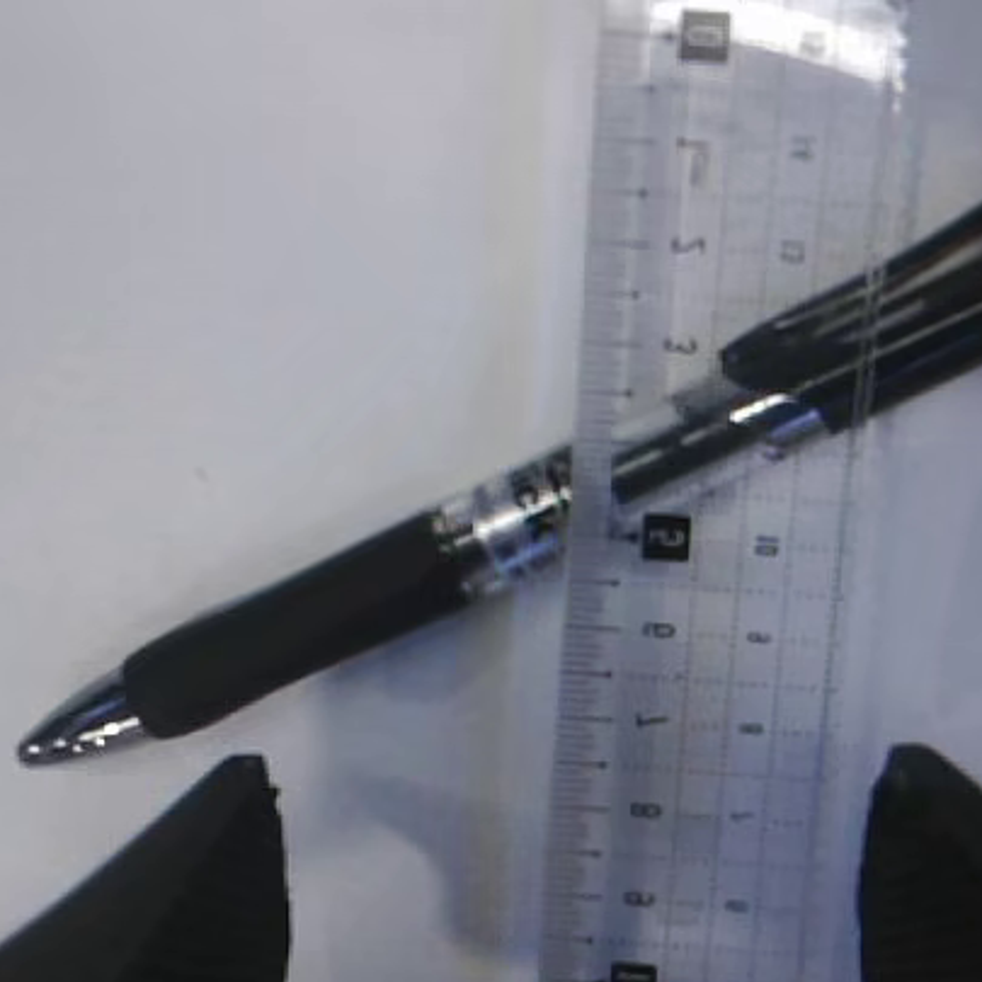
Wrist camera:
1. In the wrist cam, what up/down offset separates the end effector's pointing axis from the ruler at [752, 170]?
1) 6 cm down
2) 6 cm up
2) 6 cm up
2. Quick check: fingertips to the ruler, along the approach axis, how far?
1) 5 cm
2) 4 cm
2) 4 cm
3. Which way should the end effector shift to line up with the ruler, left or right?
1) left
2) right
2) right
